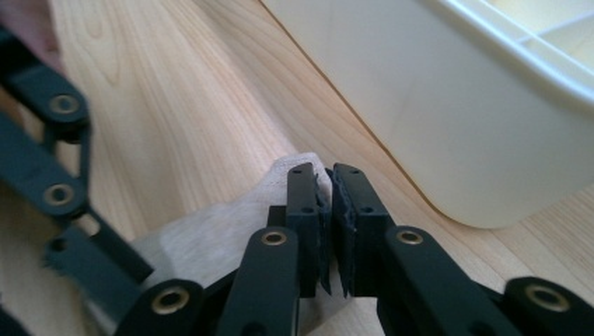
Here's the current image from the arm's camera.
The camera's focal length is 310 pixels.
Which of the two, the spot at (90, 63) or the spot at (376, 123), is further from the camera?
The spot at (90, 63)
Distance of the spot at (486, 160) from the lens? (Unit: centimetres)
Roughly 9.8 centimetres
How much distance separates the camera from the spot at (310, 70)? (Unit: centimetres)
Roughly 18.4 centimetres
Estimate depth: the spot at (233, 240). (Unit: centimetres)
Roughly 8.6 centimetres
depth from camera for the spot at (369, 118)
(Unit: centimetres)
Roughly 15.0 centimetres
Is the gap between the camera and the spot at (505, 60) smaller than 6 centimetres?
No
